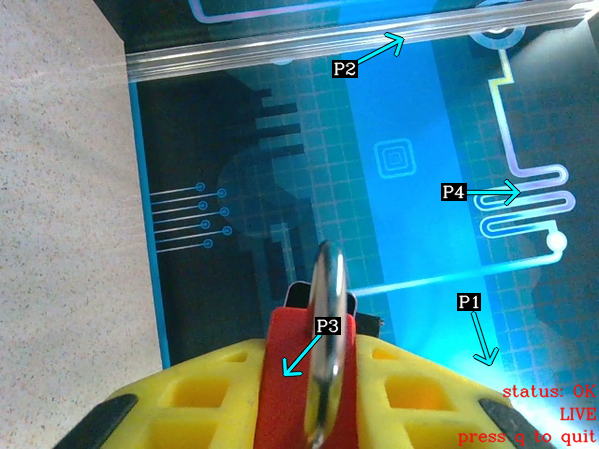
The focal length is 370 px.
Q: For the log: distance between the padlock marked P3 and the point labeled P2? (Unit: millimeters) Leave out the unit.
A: 807
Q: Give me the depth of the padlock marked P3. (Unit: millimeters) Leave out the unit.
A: 73
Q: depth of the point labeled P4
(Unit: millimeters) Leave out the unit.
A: 706
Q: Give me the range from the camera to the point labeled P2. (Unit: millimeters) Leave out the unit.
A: 738
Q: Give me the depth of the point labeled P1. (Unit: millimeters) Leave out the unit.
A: 672
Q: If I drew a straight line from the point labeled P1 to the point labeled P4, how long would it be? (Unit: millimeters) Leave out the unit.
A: 332
